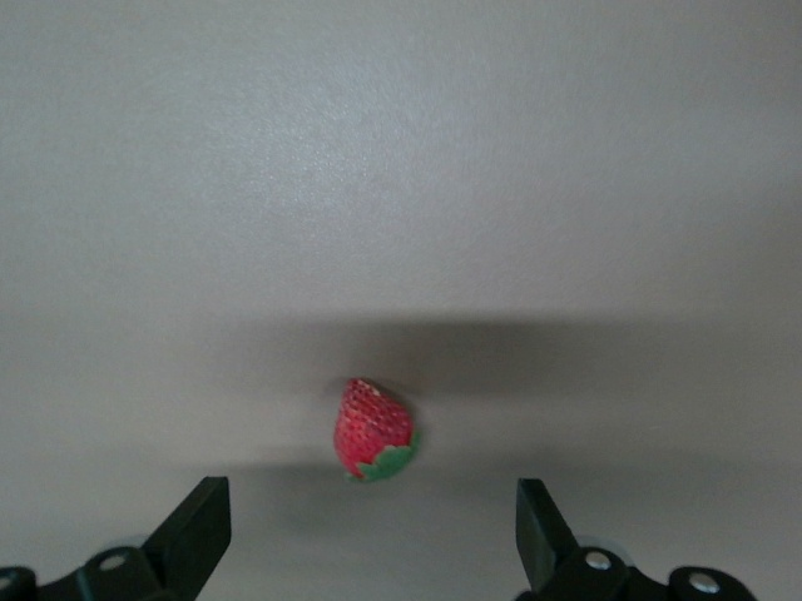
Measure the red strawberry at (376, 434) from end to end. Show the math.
True span ≈ 3.1 cm
Edges: (366, 480), (385, 395)
Apparent span = sqrt((385 - 366)^2 + (480 - 395)^2) = 87 px
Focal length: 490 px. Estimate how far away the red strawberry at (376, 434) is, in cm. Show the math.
Depth = focal length * true span / apparent span = 490 * 3.1 / 87 = 17.5 cm
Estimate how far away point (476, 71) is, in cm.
17.3
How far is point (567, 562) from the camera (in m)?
0.107
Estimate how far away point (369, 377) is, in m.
0.188
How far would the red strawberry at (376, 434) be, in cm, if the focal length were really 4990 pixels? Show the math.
Depth = focal length * true span / apparent span = 4990 * 3.1 / 87 = 177.8 cm
